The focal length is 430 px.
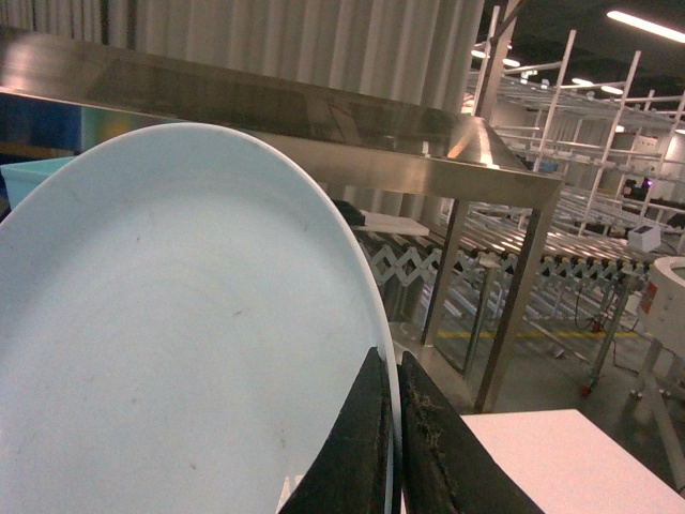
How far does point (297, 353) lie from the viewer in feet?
0.369

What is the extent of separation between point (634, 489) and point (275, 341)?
738 millimetres

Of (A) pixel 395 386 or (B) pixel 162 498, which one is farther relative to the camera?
(B) pixel 162 498

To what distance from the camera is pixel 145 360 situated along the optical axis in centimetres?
13.6

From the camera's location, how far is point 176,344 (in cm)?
13.3

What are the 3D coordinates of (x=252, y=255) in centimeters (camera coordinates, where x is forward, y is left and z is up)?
(13.0, 2.9, 0.3)

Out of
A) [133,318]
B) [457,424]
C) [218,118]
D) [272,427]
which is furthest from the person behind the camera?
[218,118]

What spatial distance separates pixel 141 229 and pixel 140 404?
0.189 ft

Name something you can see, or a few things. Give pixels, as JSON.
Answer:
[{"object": "shiny steel shelf tier", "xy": [321, 118]}, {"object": "blue tray", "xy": [39, 176]}]

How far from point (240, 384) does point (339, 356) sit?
0.035 m

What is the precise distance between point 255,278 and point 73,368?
0.239ft

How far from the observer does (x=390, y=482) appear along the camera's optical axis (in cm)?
8.4

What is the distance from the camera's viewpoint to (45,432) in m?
0.137

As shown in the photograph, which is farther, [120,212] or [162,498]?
[120,212]

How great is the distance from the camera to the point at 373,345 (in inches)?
3.96

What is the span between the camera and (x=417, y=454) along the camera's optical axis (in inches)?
2.94

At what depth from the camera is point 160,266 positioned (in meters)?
0.143

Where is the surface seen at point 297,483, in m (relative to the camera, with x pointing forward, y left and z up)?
(0.110, 0.013, -0.056)
